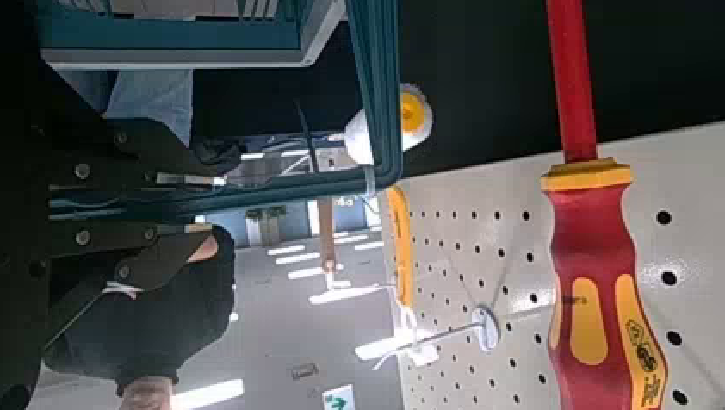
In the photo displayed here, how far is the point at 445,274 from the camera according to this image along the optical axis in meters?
0.38

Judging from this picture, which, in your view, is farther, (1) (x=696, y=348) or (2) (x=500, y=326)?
(2) (x=500, y=326)

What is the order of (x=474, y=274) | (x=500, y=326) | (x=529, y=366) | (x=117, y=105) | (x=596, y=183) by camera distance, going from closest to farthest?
(x=596, y=183)
(x=529, y=366)
(x=500, y=326)
(x=474, y=274)
(x=117, y=105)

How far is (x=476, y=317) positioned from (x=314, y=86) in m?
1.58

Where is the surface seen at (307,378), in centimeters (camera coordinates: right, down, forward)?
(-47.6, 150.5, 321.4)

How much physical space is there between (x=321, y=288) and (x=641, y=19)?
3.78 metres

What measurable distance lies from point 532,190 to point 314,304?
3610 millimetres

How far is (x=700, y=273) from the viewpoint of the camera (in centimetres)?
16.8

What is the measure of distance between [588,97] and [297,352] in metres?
3.55

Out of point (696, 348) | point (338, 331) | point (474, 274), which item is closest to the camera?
point (696, 348)

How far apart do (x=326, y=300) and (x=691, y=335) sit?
146.11 inches

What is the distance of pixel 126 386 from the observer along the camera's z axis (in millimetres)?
1130

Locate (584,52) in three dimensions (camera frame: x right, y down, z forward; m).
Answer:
(0.071, -0.049, 0.119)

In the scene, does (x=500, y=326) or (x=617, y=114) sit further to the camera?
(x=500, y=326)

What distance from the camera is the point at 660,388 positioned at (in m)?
0.11

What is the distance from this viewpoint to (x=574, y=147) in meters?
0.12

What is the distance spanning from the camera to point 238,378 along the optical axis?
3.09 meters

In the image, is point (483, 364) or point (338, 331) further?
point (338, 331)

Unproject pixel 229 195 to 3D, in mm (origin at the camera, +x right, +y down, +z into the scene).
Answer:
(-53, -4, 149)

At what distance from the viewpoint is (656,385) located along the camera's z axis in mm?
112

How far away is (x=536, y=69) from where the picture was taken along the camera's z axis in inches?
10.51

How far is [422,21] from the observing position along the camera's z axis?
15.46 inches
